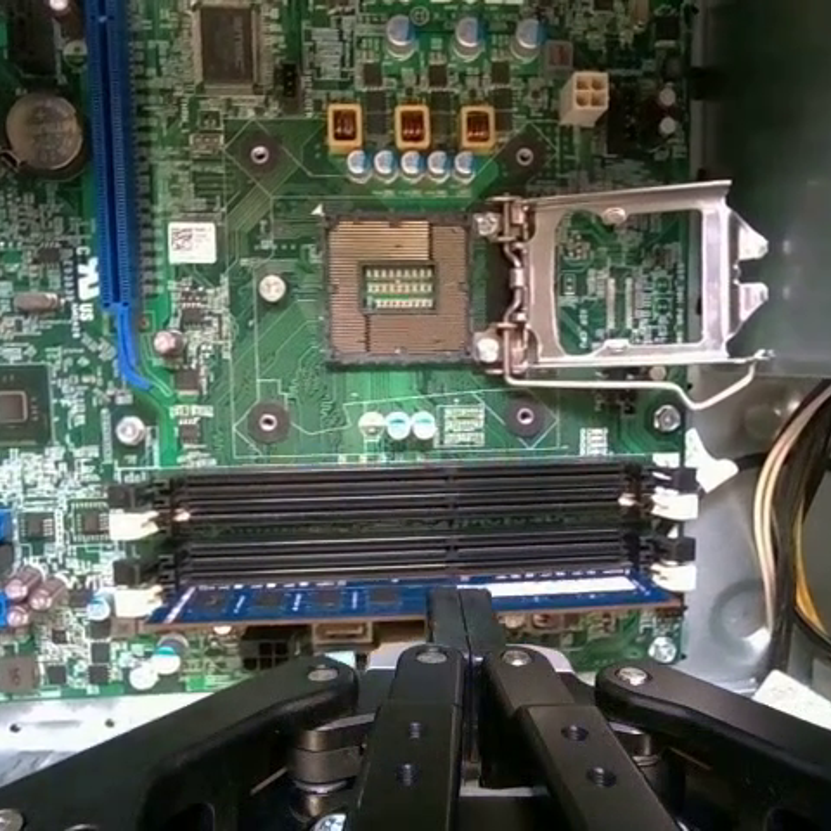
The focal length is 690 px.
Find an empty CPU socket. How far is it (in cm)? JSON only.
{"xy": [400, 286], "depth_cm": 19.7}
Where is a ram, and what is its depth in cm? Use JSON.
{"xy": [409, 599], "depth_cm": 18.6}
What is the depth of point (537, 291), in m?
0.194
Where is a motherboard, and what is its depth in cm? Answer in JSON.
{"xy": [286, 347], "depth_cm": 19.7}
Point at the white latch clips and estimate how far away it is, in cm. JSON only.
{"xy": [132, 596], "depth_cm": 18.3}
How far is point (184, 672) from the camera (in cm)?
20.3
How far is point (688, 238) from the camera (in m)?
0.202
